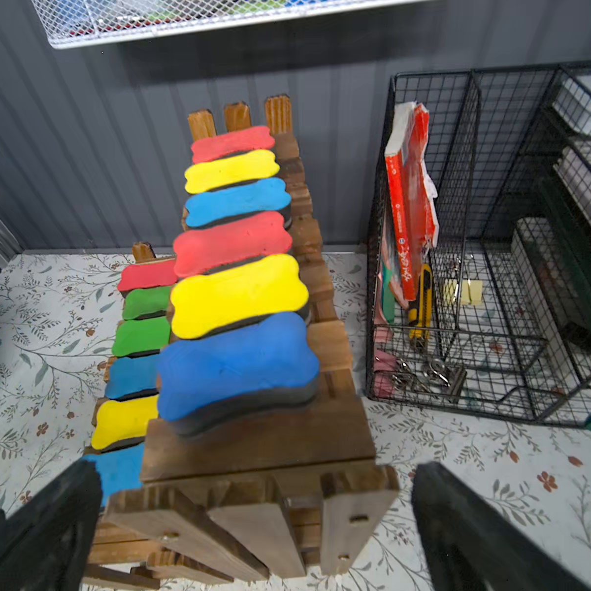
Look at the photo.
Would a 310 millimetres advance of the TCP along its approach vector fall short of the blue eraser at column 131, row 382?
A) Yes B) No
Answer:
B
Tool tip moves 570 millimetres along its heading. Still short of the red eraser at column 255, row 138 afterwards?
A) No B) Yes
Answer:
A
Sideways adjustment for the blue eraser at column 131, row 382?
A) 116 millimetres right B) 116 millimetres left
Answer:
B
Distance from the jaw tips to the yellow eraser at column 213, row 175 along the approach axis?
A) 305 millimetres B) 202 millimetres
Answer:
B
From the wrist camera, does the yellow eraser at column 213, row 175 show up left or right of the gripper?
A) left B) right
Answer:
A
